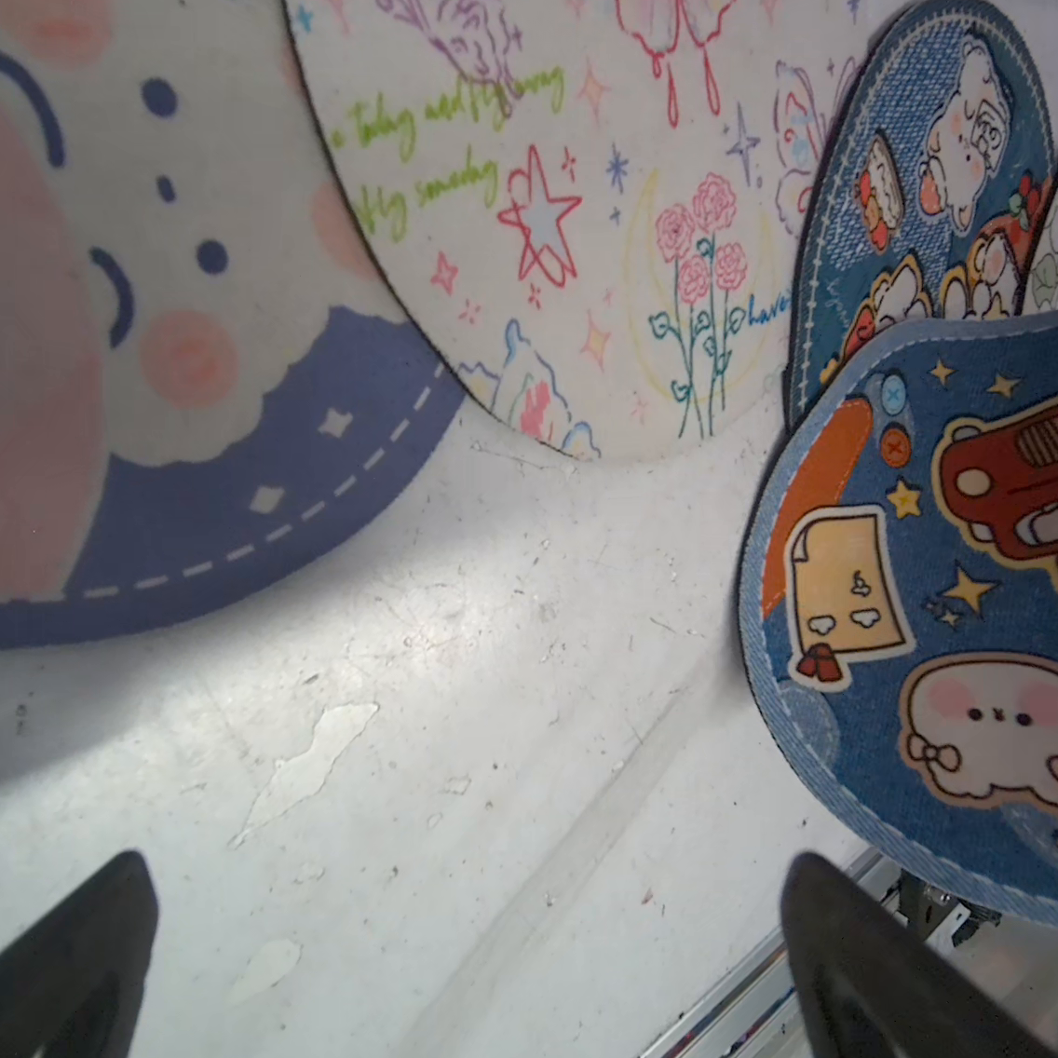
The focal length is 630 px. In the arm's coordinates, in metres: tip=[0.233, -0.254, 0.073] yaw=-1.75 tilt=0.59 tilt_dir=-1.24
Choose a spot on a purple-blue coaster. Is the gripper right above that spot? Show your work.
Purple-blue coaster: at (219, 524)
Spot straight below the gripper: (358, 729)
Error right in the image ≈ -0.026 m
Error up in the image ≈ 0.047 m
Image right, in the arm's axes = (cos(yaw), sin(yaw)) = (cos(-1.75), sin(-1.75)) = (-0.178, -0.984)
Image up, in the arm's axes = (-sin(yaw), cos(yaw)) = (0.984, -0.178)
Move = error right × image right + error up × image up = -0.026 × (-0.178, -0.984) + 0.047 × (0.984, -0.178) = (0.051, 0.017) m
New position = tip + move = (0.233, -0.254) + (0.051, 0.017) = (0.284, -0.237) m
Length of the move = √(0.051² + 0.017²) = 0.054 m
Lined up (within 0.02 m)? 0.054 ≥ 0.02, so no
